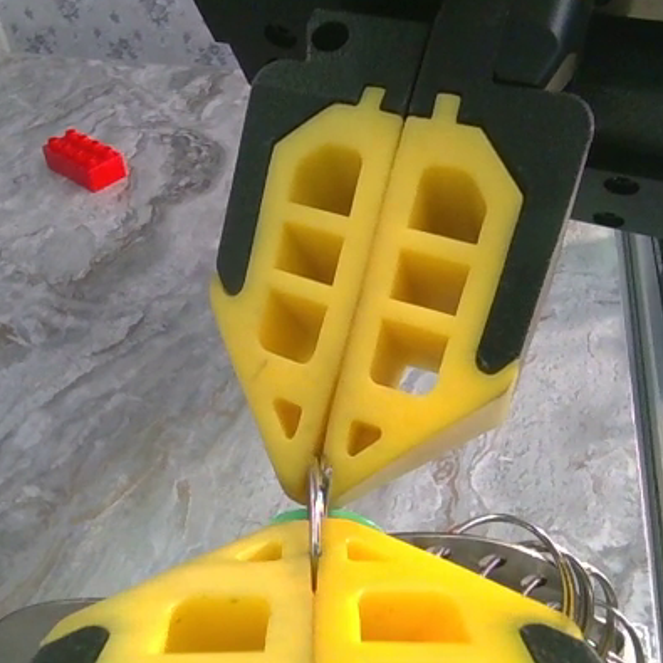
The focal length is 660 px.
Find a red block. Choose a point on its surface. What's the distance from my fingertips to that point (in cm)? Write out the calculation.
Where the fingertips would meet: pixel (309, 559), depth ≈ 9.3 cm
Red block: pixel (81, 158), depth ≈ 49.4 cm
Forward = object depth - fingertip depth = 49.4 - 9.3 = 40.1 cm
Right of the fingertips ≈ -16.6 cm
Down from the fingertips ≈ -15.0 cm
Straight-line distance = sqrt(forward^2 + right^2 + down^2) = sqrt(40.1^2 + (-16.6)^2 + (-15.0)^2) = 45.9 cm
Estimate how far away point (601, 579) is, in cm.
25.4
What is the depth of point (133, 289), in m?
0.41
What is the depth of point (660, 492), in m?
0.29
